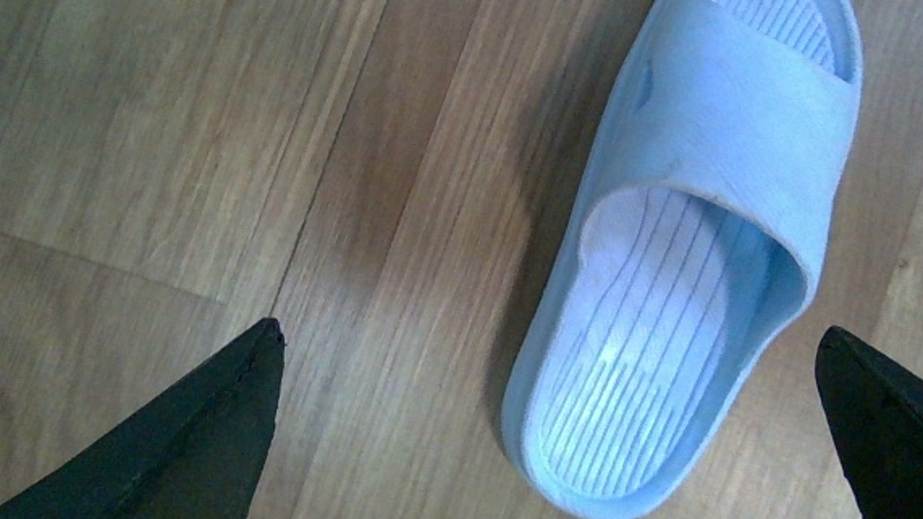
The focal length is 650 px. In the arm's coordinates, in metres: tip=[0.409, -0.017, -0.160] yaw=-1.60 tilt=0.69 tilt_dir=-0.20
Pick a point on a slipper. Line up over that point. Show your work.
Slipper: pixel (692, 223)
Where the gripper would land: (459, 313)
Error right in the image ≈ 0.091 m
Error up in the image ≈ 0.038 m
Image right, in the arm's axes = (cos(yaw), sin(yaw)) = (cos(-1.60), sin(-1.60)) = (-0.029, -1.000)
Image up, in the arm's axes = (-sin(yaw), cos(yaw)) = (1.000, -0.029)
Move = error right × image right + error up × image up = 0.091 × (-0.029, -1.000) + 0.038 × (1.000, -0.029) = (0.035, -0.092) m
Target = tip + move = (0.409, -0.017) + (0.035, -0.092) = (0.444, -0.109) m
Distance to move = √(0.035² + (-0.092)²) = 0.098 m
Lined up already (within 0.02 m)? 0.098 ≥ 0.02, so no
